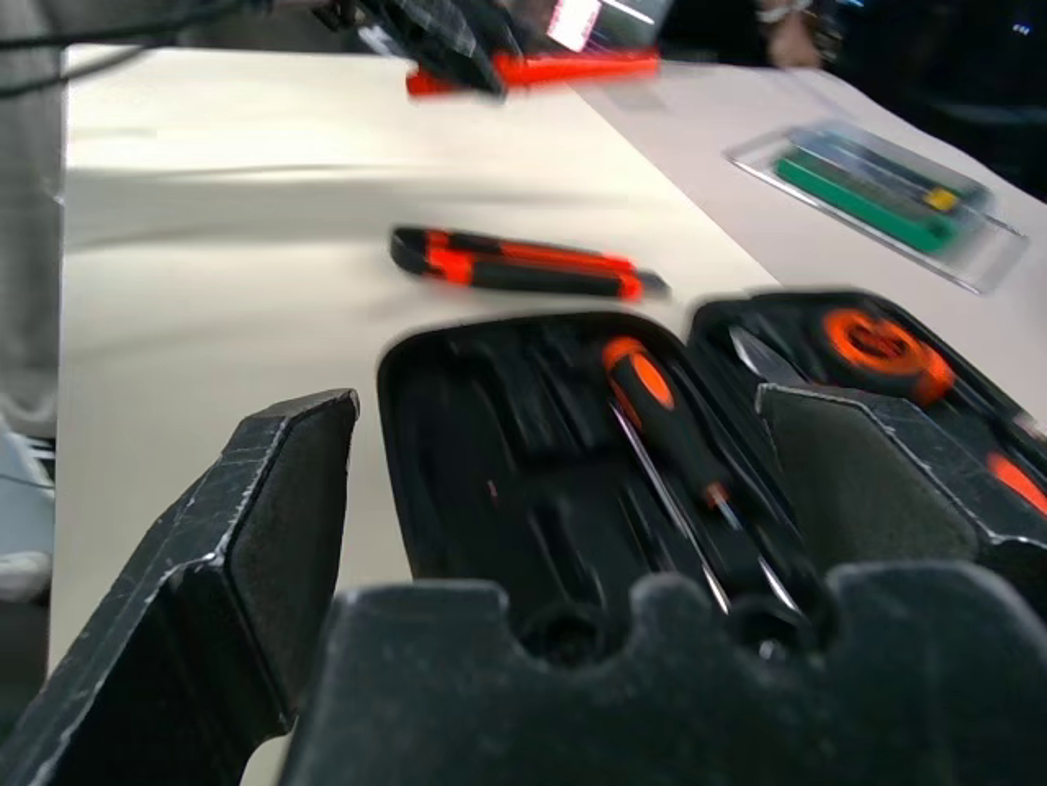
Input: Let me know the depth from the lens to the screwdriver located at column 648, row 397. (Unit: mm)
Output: 275
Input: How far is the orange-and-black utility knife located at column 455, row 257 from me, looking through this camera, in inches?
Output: 13.4
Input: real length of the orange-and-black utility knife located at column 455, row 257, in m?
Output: 0.163
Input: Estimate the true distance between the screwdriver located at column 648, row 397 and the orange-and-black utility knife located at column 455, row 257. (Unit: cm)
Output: 13.1
